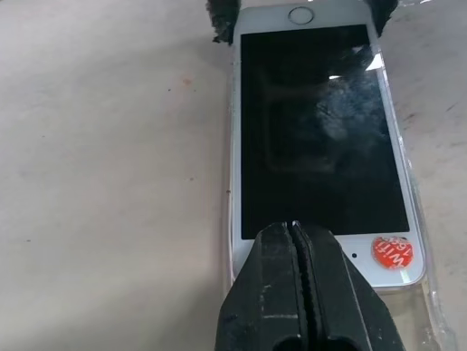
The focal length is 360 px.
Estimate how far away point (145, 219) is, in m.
0.117
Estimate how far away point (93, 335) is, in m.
0.100
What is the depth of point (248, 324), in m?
0.060
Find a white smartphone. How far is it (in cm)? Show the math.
Position in the image: (319, 159)
Endpoints: (232, 144), (402, 144)
Size in pixels = 402 - 232 = 170 px
Physical size ≈ 5.5 cm
Distance = focal length * physical size / size in pixels = 360 * 5.5 / 170 = 11.6 cm
